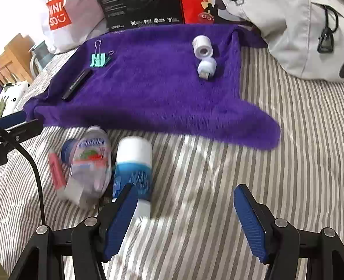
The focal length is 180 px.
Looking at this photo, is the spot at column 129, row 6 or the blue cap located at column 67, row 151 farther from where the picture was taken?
My answer is the spot at column 129, row 6.

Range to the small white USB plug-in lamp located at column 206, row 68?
21.7 centimeters from the camera.

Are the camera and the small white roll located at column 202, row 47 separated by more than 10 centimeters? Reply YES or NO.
YES

